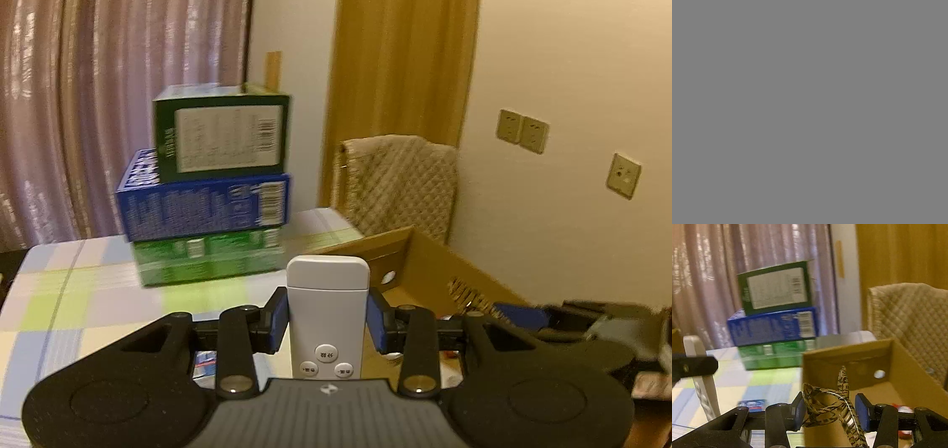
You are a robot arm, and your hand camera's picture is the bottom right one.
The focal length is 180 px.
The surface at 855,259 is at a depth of 0.662m.
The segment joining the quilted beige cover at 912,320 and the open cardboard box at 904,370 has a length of 0.386m.
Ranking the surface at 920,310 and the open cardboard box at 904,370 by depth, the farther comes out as the surface at 920,310.
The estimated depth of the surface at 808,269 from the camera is 0.444m.
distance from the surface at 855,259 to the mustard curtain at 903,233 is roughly 0.224m
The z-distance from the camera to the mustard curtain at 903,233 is 0.562m.
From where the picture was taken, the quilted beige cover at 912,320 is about 0.642m away.
